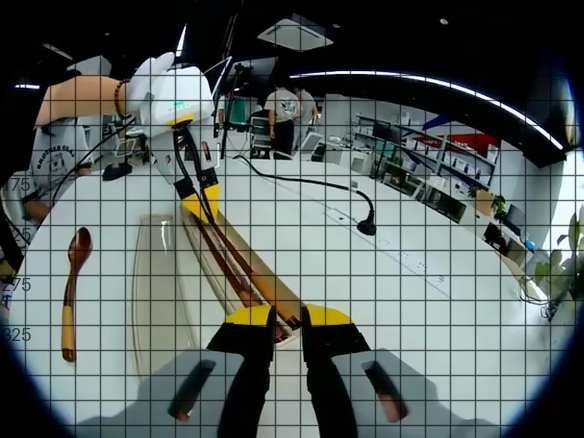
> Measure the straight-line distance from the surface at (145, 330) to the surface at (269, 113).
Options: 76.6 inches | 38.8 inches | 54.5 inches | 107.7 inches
107.7 inches
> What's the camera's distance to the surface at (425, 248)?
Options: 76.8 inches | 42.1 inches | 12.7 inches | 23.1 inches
12.7 inches
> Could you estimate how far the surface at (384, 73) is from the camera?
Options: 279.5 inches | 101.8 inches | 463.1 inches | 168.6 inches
101.8 inches
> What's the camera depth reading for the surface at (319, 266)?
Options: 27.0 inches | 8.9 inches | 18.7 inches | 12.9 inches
8.9 inches
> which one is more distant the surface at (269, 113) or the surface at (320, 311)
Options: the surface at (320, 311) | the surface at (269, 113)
the surface at (269, 113)
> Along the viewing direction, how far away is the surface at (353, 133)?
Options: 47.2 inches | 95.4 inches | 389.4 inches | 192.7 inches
192.7 inches
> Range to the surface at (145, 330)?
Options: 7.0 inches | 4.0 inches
4.0 inches
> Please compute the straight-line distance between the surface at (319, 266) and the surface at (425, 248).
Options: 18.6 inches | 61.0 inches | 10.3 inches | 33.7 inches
10.3 inches
